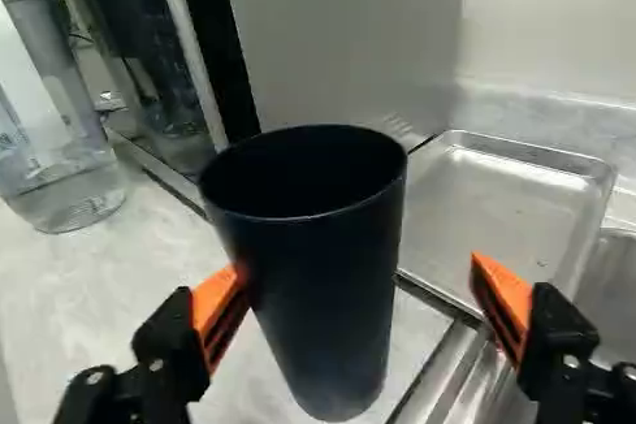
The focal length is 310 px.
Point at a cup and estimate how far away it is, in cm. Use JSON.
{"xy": [304, 200], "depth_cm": 19.1}
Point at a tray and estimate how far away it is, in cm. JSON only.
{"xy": [519, 203], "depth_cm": 38.5}
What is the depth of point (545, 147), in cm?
44.9
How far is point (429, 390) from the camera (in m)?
0.213
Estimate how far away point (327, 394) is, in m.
0.178
